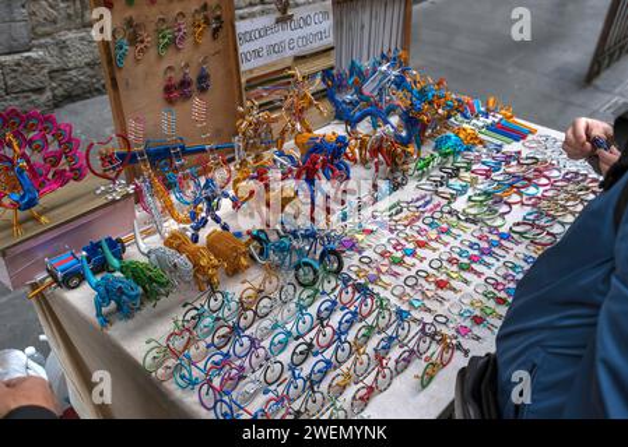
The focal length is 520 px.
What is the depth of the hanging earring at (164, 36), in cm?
228.5
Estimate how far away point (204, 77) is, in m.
2.518
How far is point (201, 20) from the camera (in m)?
2.396
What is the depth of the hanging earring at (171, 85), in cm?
239.5
